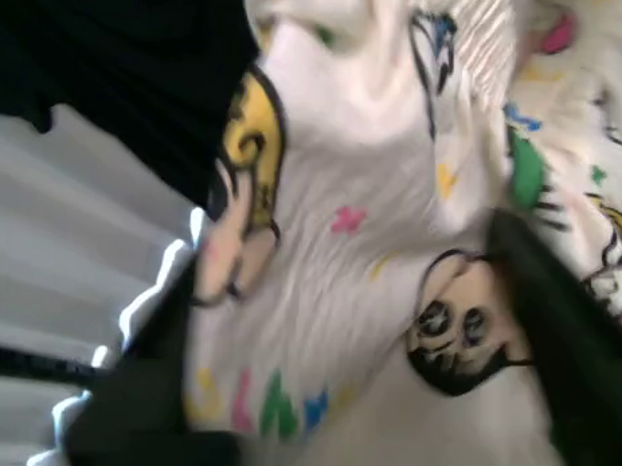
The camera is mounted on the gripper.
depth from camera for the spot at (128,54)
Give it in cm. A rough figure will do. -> 54 cm.
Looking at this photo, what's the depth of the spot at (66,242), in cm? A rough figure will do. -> 123 cm.
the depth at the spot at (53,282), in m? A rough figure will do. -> 1.25 m.
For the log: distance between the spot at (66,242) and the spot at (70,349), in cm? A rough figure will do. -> 34 cm.
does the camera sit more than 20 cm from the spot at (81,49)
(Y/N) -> Y.
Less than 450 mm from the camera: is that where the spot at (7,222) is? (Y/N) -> N.
